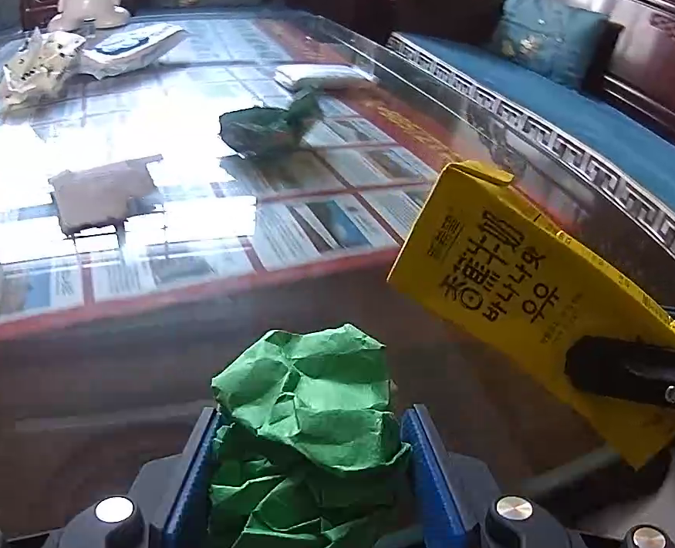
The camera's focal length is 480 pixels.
Query: Based on this photo, what's the distance between the carton near (527, 287) and the point at (8, 316)? Answer in a sentence. Not visible? Then just say "None".
Result: That's roughly 0.258 m.
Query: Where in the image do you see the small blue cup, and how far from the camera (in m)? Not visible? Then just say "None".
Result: None
Query: Estimate the distance from the camera to the point at (129, 523). Tell me briefly.
Result: About 0.068 m.
